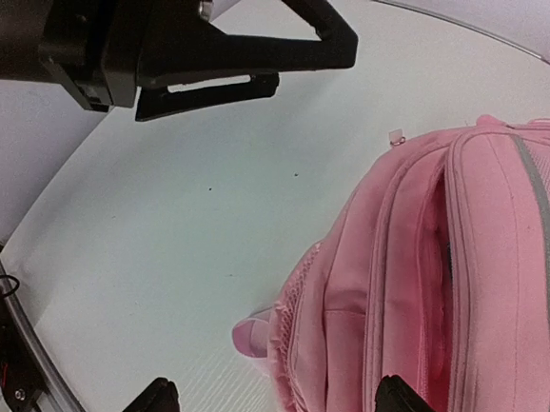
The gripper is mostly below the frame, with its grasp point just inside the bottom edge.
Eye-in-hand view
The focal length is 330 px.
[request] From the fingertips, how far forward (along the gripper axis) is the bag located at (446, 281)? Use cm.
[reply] 7.5 centimeters forward.
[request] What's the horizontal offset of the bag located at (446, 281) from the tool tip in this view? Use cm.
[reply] 9.1 centimeters right, more or less.
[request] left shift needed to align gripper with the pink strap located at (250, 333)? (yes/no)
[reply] Yes.
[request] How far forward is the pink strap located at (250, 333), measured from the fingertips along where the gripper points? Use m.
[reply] 0.134 meters from the fingertips.
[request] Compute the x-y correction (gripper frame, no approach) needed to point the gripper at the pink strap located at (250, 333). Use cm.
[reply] Shift 2.7 centimeters left and 10.6 centimeters down.
